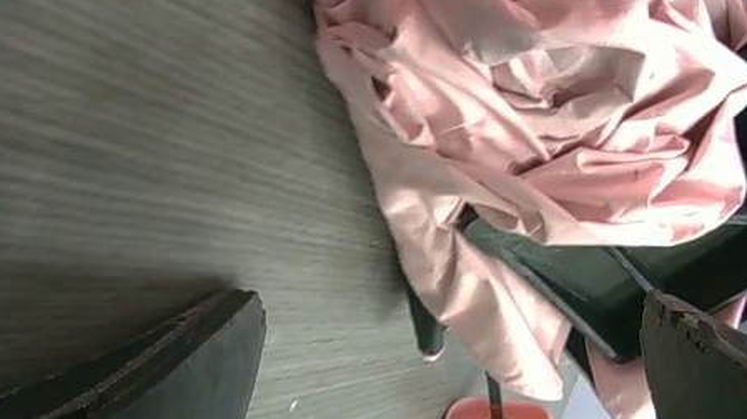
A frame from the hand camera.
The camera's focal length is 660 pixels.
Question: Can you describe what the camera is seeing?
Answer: A crumpled piece of pink fabric lies over some dark objects on a grey, streaked surface. Dark gripper fingers show at the lower left and lower right edges. Part of a reddish-orange object is visible at the bottom of the view.

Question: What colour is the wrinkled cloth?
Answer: The wrinkled cloth is light pink.

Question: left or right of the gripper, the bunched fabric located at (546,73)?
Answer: Right.

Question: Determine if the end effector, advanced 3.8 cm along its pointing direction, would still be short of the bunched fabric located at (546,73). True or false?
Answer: False.

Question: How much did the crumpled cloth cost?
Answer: Can't tell from the photo.

